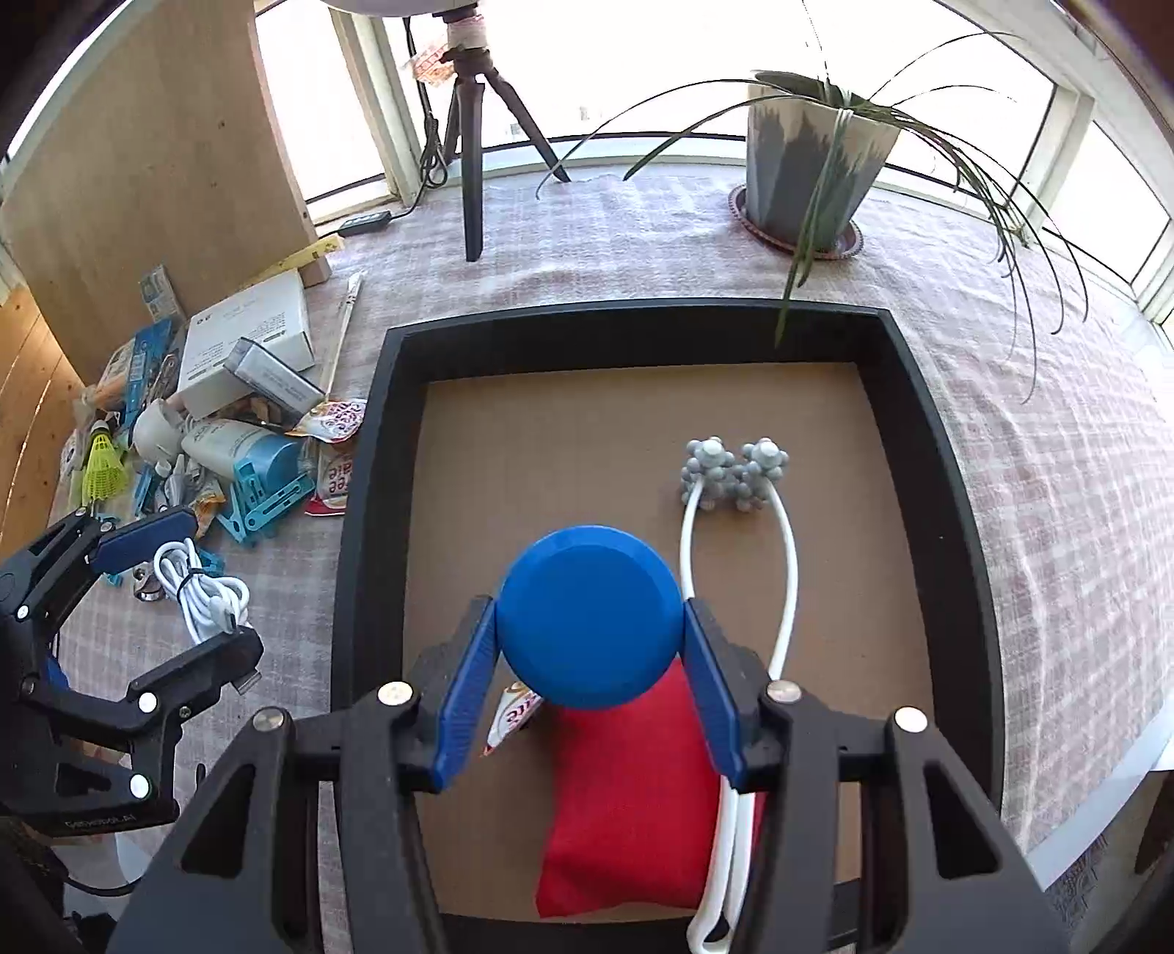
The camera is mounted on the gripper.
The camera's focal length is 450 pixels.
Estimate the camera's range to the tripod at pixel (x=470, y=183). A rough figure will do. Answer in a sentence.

The tripod at pixel (x=470, y=183) appears at a camera distance of 29 cm.

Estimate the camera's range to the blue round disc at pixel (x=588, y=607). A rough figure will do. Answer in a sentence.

The blue round disc at pixel (x=588, y=607) appears at a camera distance of 10 cm.

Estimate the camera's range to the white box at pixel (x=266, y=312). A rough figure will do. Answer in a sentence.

The white box at pixel (x=266, y=312) appears at a camera distance of 28 cm.

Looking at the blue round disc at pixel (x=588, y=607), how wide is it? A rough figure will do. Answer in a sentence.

The breadth of the blue round disc at pixel (x=588, y=607) is about 4 cm.

